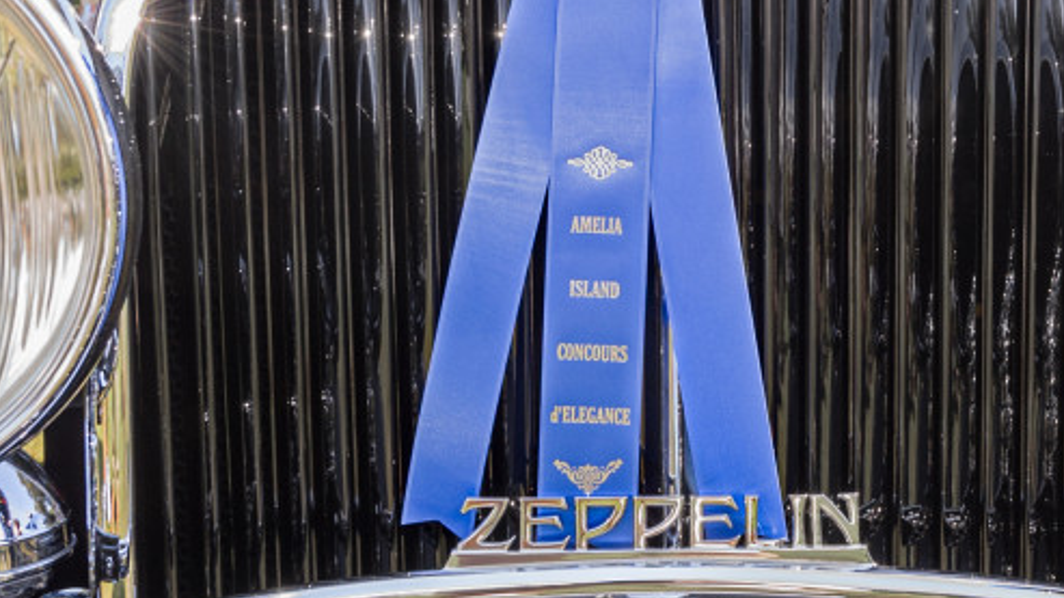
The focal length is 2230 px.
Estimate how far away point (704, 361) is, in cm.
124.9
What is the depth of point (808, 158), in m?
1.283
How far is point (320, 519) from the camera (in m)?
1.325
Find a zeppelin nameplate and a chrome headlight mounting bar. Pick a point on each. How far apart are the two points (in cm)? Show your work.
Zeppelin nameplate: pixel (663, 529), depth ≈ 127.4 cm
Chrome headlight mounting bar: pixel (728, 577), depth ≈ 118.7 cm
Gap across the image ≈ 3.7 cm
Depth gap = 127.4 - 118.7 = 8.7 cm
Distance = √(gap across the image² + depth gap²) = √(3.7² + 8.7²) = 9.5 cm
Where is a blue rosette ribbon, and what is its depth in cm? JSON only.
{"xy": [601, 156], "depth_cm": 123.2}
